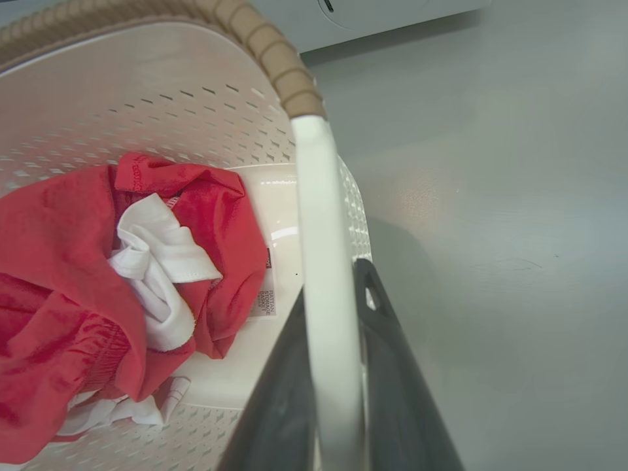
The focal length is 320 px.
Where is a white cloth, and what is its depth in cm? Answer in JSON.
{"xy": [161, 259], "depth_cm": 19.4}
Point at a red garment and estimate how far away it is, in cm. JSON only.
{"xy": [42, 306], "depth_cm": 17.2}
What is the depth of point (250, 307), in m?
0.230
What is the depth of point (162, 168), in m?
0.213
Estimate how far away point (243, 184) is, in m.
0.233
